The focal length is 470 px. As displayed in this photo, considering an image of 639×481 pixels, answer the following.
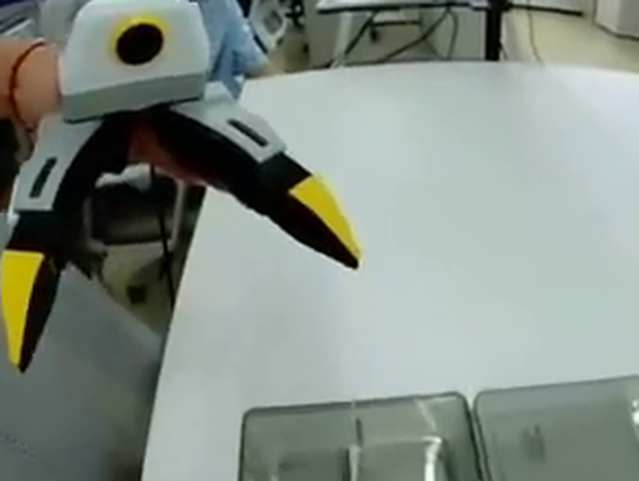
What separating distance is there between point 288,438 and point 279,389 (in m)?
0.05

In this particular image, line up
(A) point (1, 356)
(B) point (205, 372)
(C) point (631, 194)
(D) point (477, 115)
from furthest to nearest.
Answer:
(D) point (477, 115)
(C) point (631, 194)
(B) point (205, 372)
(A) point (1, 356)

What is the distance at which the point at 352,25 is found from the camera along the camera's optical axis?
200.4 centimetres

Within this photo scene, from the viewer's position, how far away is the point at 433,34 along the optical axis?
2.78 meters

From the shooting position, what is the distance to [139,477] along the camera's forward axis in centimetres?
27.1

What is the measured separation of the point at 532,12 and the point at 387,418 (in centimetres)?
511.9

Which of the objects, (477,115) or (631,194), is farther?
(477,115)

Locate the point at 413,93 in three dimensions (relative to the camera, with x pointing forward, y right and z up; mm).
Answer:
(615, 126, 208)

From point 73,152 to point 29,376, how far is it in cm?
14.2

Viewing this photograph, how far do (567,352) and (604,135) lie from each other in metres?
0.37

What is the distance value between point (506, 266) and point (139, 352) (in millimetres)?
284

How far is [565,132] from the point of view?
1.656ft

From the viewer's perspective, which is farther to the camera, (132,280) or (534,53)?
(534,53)

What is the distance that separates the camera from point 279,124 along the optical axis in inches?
23.05

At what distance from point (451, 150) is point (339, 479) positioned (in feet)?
1.21

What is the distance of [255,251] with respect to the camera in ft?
1.29

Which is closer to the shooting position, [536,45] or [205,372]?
[205,372]

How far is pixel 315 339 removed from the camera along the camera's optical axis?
0.31m

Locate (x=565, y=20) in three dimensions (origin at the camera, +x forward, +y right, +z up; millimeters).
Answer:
(3902, 2397, 2375)

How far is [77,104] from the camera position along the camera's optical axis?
0.20m

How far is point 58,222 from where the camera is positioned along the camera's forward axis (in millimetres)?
181

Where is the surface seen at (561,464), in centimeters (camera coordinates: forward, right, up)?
(19.2, 12.3, -11.0)

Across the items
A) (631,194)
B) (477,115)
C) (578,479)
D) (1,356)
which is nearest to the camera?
(578,479)
